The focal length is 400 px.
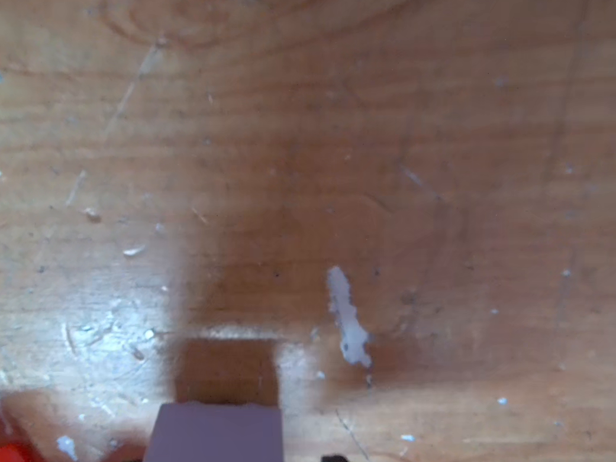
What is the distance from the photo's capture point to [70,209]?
8.4 centimetres

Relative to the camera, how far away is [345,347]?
10.4 cm

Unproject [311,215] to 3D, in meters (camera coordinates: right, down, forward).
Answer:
(0.000, -0.003, 0.091)

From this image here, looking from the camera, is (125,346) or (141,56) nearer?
(141,56)

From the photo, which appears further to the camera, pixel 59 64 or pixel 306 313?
pixel 306 313

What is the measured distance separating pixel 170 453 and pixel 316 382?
4.1 centimetres

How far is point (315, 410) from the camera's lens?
0.110m

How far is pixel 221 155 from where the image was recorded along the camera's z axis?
0.085 m

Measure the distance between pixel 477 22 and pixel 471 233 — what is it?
40mm

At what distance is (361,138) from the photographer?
87mm

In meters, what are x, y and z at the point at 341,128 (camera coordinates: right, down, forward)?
(0.006, -0.020, 0.086)

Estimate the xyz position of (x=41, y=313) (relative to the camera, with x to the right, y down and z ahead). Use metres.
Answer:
(-0.070, 0.020, 0.092)

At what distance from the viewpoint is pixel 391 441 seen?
0.379 feet

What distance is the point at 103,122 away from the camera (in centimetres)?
8.0

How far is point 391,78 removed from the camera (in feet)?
0.276

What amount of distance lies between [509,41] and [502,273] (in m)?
0.046

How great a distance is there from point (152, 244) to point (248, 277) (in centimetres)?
2.4

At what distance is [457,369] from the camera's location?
0.358ft

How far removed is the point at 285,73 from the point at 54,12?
0.047 m

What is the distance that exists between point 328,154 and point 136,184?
0.139 ft

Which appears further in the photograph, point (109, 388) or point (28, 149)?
point (109, 388)
